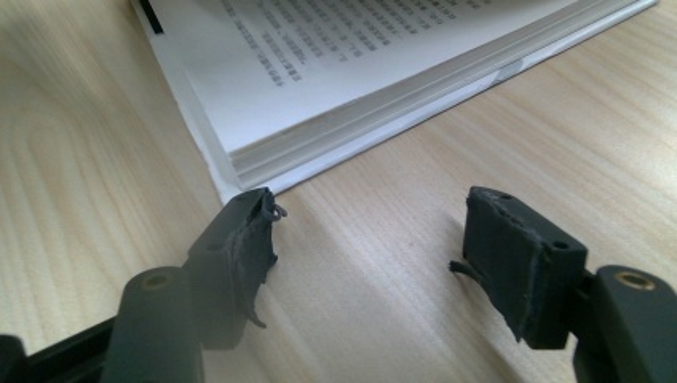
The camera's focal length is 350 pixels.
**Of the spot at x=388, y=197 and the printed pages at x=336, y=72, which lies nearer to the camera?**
The spot at x=388, y=197 is nearer.

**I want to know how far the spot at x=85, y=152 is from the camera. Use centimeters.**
The camera is 13.1cm from the spot at x=85, y=152.

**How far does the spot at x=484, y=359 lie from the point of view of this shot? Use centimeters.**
It's about 9.5cm away.

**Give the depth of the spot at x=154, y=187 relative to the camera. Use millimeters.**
About 123mm.

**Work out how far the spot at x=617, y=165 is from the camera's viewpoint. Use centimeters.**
Somewhere near 12.2cm.

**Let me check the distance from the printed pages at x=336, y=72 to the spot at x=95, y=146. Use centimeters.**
9.9cm

